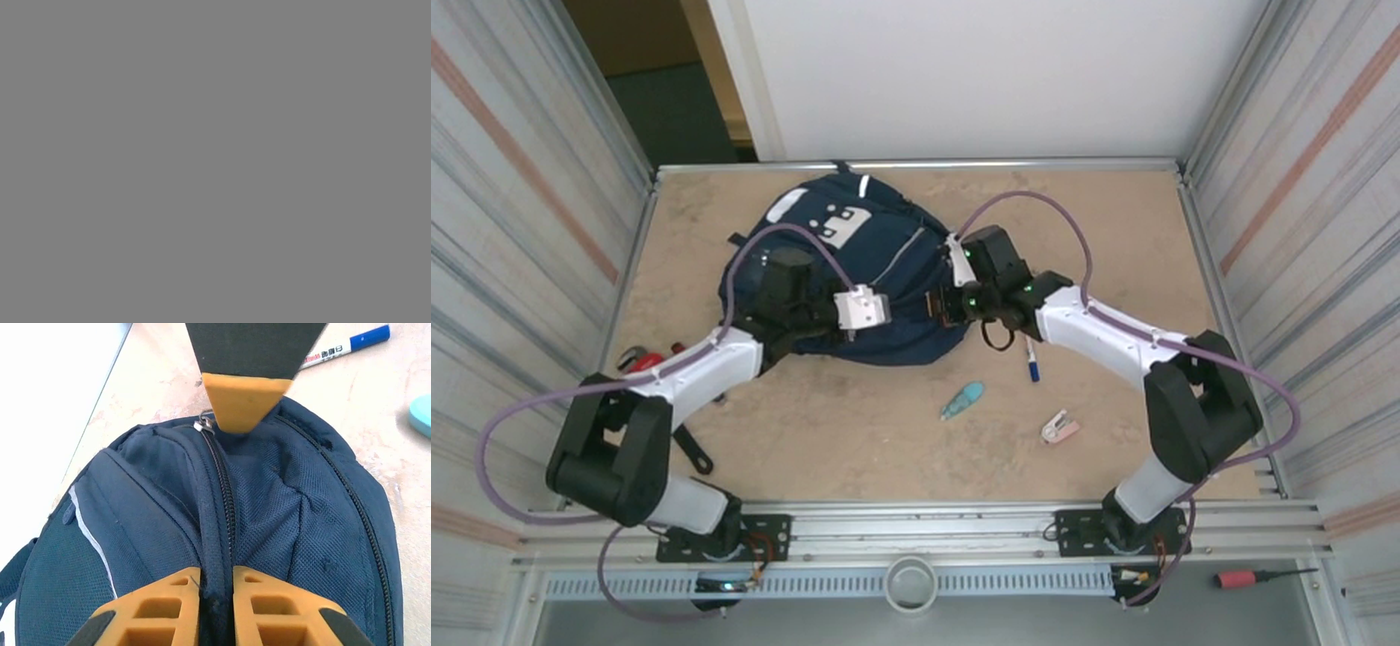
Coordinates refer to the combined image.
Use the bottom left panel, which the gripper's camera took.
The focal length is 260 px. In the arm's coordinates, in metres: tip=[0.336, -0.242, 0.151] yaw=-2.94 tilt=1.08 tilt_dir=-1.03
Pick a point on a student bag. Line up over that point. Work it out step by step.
Student bag: pixel (289, 525)
Going straight down, the gripper lands at: (308, 607)
Gap right in the picture: about 0.023 m (measured in the arm's xy plane; from this camera angle, the point appears left of the landing spot)
Gap up in the picture: about 0.024 m
Picture right, in the arm's axes = (cos(yaw), sin(yaw)) = (cos(-2.94), sin(-2.94)) = (-0.980, -0.200)
Picture up, in the arm's axes = (-sin(yaw), cos(yaw)) = (0.200, -0.980)
Move = gap right * picture right + gap up * picture up = 0.023 * (-0.980, -0.200) + 0.024 * (0.200, -0.980) = (-0.018, -0.028) m
Target = tip + move = (0.336, -0.242) + (-0.018, -0.028) = (0.318, -0.270) m
Length of the move = sqrt((-0.018)^2 + (-0.028)^2) = 0.033 m
Lined up already (within 0.02 m)? 0.033 >= 0.02, so no
